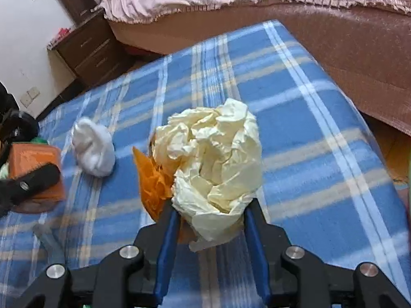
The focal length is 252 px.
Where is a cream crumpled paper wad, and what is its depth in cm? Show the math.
Location: (215, 169)
Opposite edges: (190, 108), (241, 224)
Size in the image = sqrt((241 - 190)**2 + (224 - 108)**2) = 127 px
Real size ~ 6.0 cm
Depth = focal length * real size / size in the image = 252 * 6.0 / 127 = 11.9 cm
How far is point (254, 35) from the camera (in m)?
0.31
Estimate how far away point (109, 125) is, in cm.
29.6
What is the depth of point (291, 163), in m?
0.17
